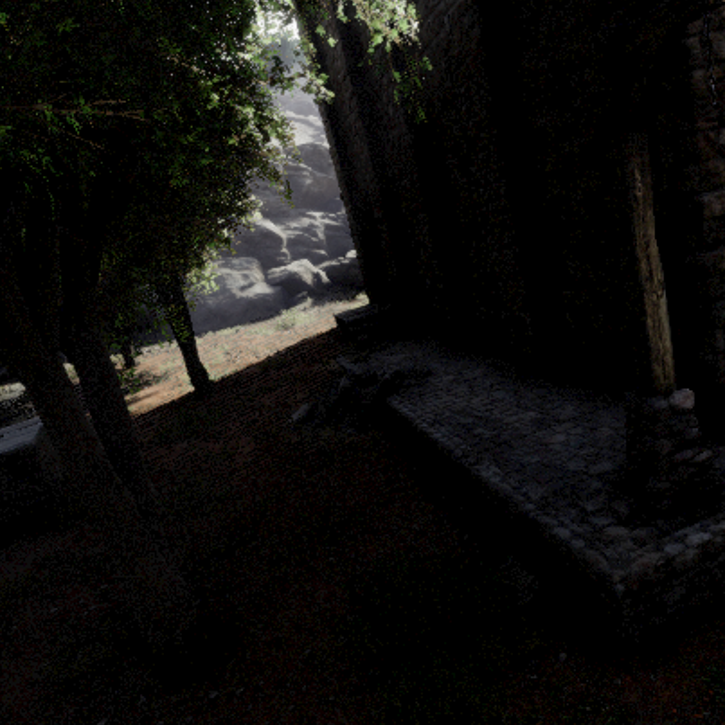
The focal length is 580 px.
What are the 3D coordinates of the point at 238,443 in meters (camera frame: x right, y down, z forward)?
(-2.80, 1.93, 13.74)

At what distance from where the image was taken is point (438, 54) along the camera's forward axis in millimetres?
13372

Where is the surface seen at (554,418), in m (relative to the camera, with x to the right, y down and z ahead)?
(3.26, 0.96, 9.33)

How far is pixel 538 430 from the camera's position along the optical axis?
9.00 m

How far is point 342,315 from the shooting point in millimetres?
23725

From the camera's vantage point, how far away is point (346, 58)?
62.7ft

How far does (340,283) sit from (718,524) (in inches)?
1133

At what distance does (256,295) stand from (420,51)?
18954mm

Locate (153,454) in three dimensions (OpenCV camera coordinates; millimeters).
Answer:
(-4824, 2224, 14216)

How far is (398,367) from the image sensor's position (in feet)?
48.9

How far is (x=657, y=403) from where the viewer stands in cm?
569

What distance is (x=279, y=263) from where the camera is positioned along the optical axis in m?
34.7

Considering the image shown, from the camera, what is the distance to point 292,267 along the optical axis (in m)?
32.9

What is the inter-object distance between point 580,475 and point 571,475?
120mm

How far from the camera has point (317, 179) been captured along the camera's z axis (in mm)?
39438
